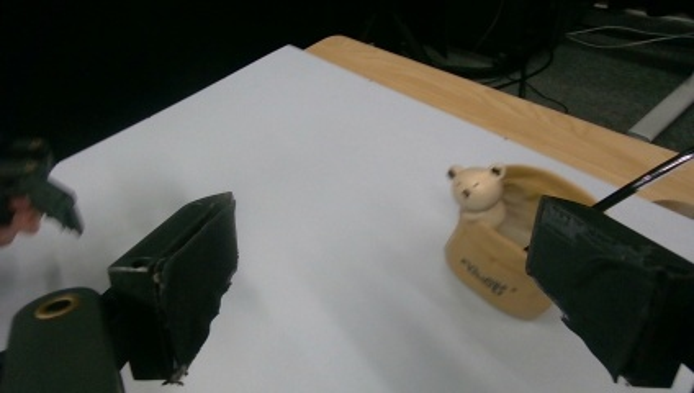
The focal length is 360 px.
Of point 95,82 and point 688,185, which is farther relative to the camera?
point 95,82

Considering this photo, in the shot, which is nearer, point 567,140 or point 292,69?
point 567,140

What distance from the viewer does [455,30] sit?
1.449 m

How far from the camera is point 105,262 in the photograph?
0.336m

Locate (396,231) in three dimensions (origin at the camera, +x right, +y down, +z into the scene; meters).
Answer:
(0.043, 0.031, 0.307)

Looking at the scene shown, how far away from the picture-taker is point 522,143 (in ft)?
1.255

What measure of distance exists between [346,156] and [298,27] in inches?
42.03

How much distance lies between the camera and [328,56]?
1.913 ft

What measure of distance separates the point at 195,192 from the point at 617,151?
1.432 feet

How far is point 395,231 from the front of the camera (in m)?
0.307

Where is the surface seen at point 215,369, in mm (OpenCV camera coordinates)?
(-94, 124, 252)

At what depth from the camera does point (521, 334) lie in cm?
23.5

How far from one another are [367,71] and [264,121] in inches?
7.28

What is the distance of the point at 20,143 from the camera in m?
0.221

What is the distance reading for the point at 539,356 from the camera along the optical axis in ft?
0.738

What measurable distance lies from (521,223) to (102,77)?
99.1cm

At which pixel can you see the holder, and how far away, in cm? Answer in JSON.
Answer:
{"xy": [495, 274], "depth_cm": 21.9}

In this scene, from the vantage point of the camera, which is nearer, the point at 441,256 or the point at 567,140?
the point at 441,256

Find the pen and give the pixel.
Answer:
(645, 180)
